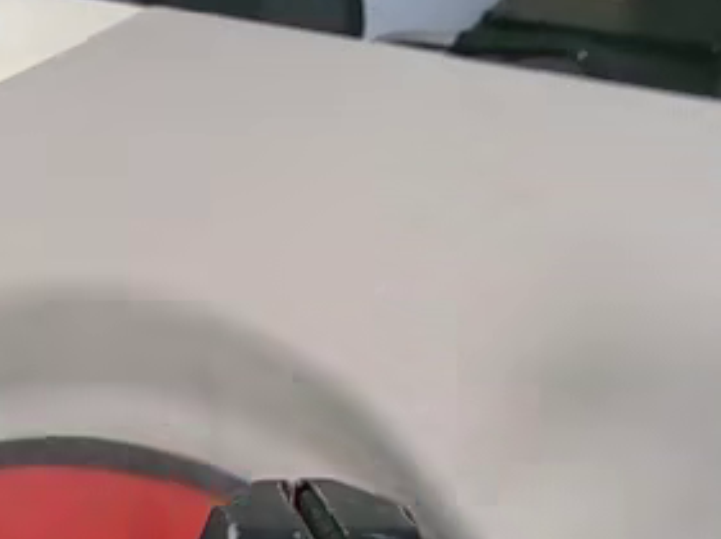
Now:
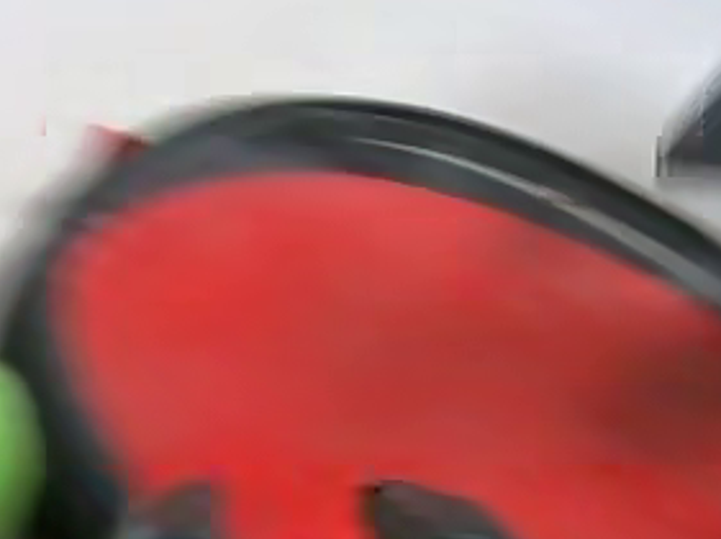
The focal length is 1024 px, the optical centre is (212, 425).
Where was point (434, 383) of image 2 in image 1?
out of view
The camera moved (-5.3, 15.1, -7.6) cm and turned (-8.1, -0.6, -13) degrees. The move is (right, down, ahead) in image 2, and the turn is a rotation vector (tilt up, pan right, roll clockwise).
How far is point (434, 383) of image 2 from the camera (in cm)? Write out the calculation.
Match in image 1: out of view, so can't triangulate
Depth by eye ≈ 20.0 cm
